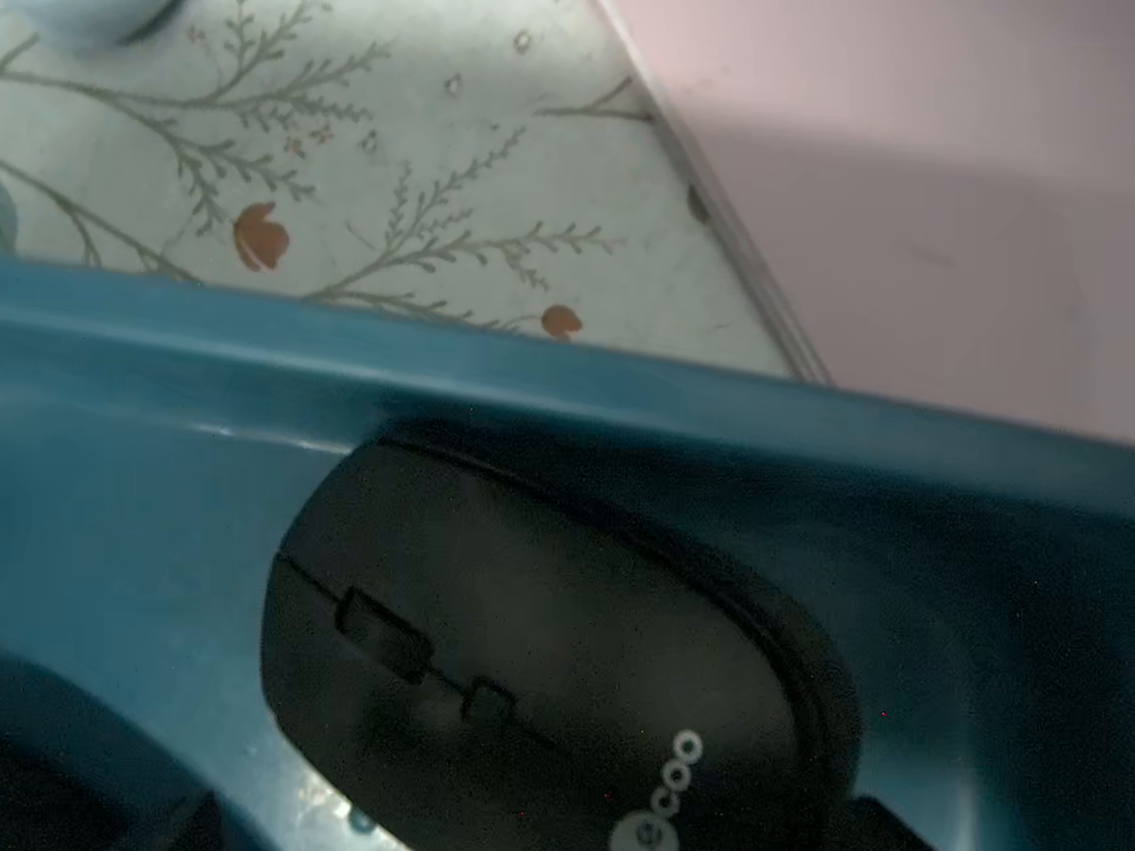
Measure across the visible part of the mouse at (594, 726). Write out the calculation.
Real span ~ 9.1 cm
Opposite edges: (268, 585), (824, 826)
Span in the image = sqrt((824 - 268)**2 + (826 - 585)**2) = 606 px
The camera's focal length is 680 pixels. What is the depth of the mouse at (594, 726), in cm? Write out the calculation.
Distance = focal length * real span / span in the image = 680 * 9.1 / 606 = 10.2 cm
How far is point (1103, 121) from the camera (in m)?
0.102
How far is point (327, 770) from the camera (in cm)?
11.1
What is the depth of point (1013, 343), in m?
0.108
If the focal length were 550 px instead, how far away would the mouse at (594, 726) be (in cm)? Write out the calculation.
Distance = focal length * real span / span in the image = 550 * 9.1 / 606 = 8.3 cm
